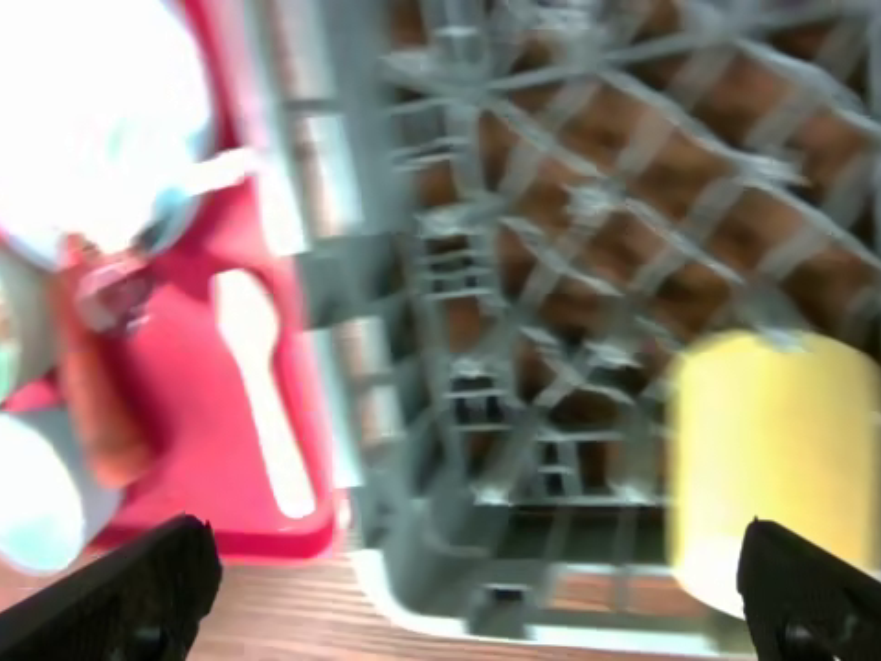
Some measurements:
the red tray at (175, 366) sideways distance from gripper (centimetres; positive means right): -19.4
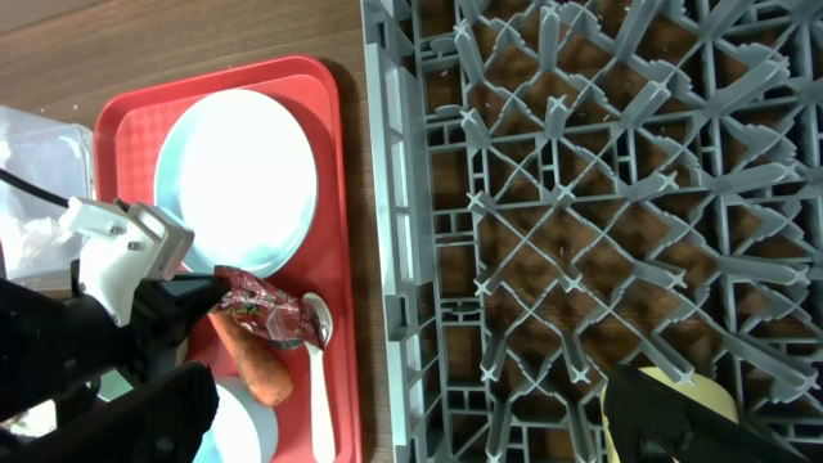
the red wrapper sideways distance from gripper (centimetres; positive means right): -11.8
